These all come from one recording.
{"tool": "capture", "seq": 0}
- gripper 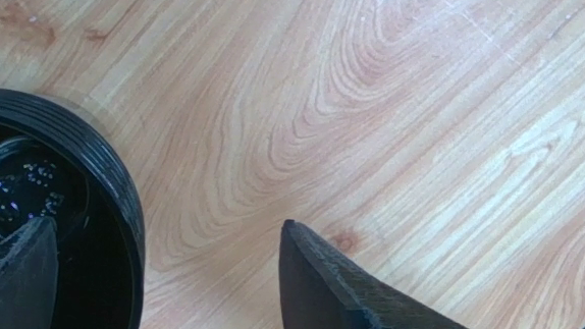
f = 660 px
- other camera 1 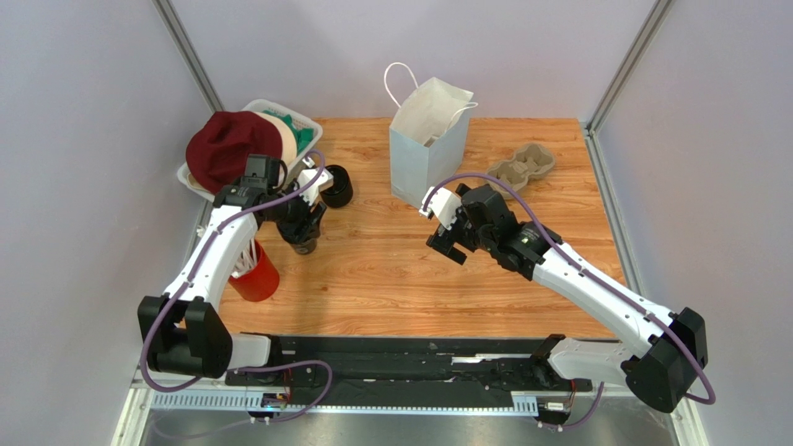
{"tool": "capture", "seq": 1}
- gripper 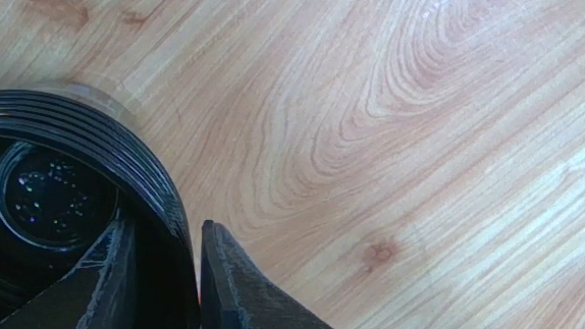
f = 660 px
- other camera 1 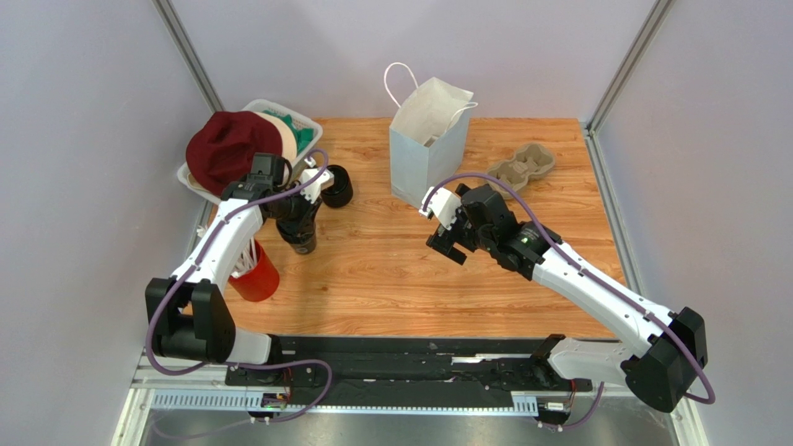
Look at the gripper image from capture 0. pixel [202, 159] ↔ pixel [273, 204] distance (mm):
38
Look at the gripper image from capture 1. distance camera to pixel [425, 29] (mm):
268
